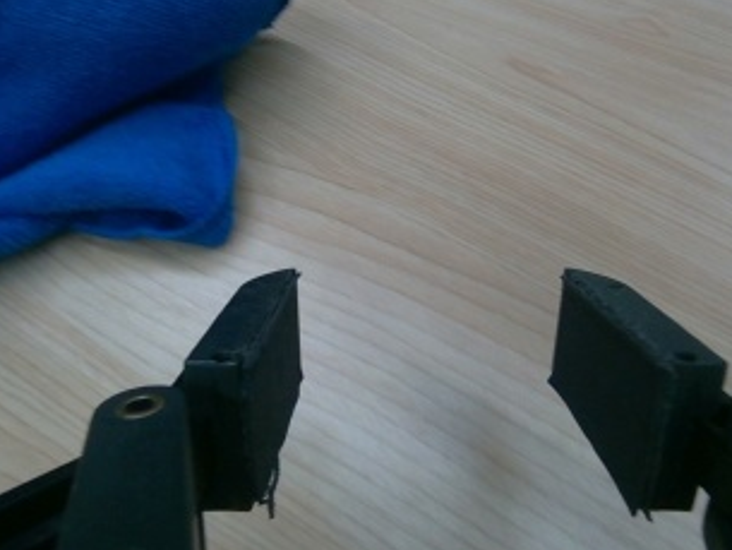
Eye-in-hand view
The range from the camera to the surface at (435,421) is 138 mm.
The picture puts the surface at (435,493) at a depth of 130 mm.
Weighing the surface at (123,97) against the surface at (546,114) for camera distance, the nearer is the surface at (123,97).
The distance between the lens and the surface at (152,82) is 164 mm.
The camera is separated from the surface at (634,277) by 159 mm.
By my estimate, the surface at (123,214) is 161 mm from the camera.
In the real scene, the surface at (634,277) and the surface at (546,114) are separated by 74 mm, point to point.
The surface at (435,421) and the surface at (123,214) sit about 111 mm from each other.
